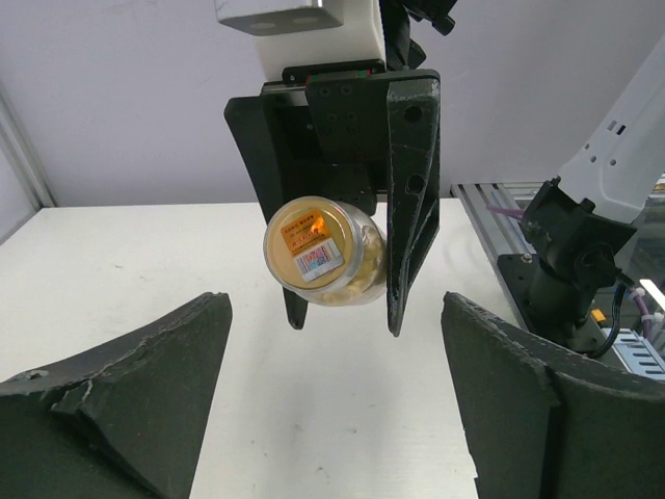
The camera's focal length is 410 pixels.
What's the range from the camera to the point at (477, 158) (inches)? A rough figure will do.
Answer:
I'd estimate 27 in.
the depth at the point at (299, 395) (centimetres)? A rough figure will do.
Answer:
The camera is 38 cm from the point at (299, 395).
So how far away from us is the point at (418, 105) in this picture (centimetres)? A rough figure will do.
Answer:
17 cm.
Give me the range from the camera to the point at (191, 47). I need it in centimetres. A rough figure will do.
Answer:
I'd say 58 cm.
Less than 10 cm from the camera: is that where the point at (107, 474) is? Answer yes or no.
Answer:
yes
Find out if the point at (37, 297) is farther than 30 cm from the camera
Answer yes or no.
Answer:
yes
